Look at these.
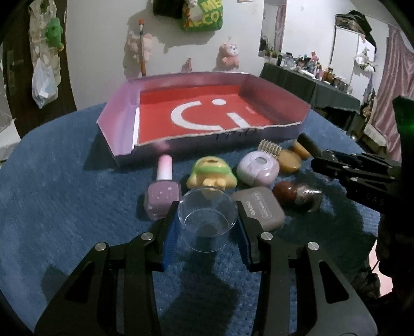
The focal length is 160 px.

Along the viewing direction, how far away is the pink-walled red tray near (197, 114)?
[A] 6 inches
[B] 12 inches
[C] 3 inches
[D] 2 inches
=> B
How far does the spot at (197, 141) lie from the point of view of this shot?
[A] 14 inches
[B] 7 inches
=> B
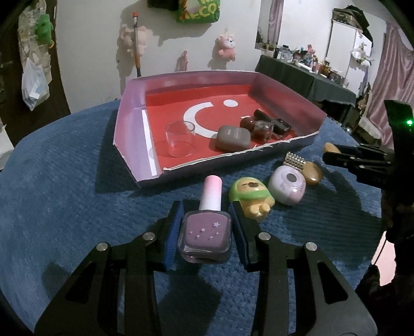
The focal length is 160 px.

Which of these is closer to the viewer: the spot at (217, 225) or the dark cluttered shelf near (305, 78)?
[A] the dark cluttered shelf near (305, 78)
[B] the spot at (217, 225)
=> B
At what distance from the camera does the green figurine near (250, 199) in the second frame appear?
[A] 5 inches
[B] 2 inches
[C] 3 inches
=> A
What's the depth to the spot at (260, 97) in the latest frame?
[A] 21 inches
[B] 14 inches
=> B
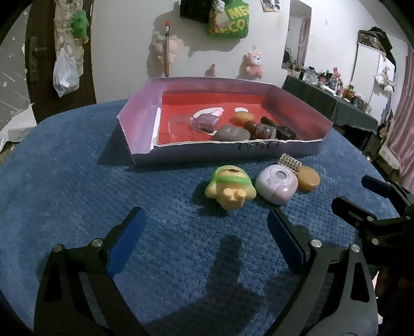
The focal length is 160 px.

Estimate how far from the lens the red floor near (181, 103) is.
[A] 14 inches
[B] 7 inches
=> A
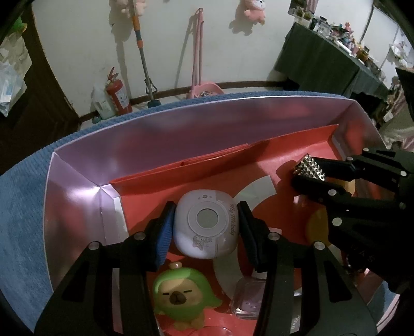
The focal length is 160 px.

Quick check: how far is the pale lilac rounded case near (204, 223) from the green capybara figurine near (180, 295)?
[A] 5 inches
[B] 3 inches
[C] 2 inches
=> C
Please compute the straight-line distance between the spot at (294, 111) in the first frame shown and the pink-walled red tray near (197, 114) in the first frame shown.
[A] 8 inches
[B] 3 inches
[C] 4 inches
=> A
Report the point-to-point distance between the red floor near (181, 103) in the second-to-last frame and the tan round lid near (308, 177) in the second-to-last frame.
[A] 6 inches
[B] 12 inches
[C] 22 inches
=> B
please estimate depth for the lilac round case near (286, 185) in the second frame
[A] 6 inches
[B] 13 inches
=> A
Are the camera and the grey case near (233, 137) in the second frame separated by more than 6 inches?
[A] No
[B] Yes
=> B
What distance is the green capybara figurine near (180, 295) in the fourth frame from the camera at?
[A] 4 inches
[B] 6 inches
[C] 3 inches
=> C
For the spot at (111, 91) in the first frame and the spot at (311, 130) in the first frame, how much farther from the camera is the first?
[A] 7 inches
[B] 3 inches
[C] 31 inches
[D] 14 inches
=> C
